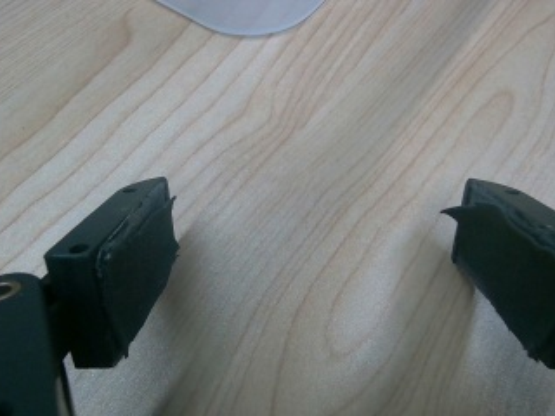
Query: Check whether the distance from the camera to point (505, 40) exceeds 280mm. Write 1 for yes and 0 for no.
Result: 0
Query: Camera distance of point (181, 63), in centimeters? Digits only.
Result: 13.3
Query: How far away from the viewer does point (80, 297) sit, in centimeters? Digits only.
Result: 6.3
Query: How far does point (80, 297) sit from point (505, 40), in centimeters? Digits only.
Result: 15.8
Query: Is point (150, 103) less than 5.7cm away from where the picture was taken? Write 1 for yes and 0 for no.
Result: 0
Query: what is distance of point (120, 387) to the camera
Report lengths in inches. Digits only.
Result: 3.6
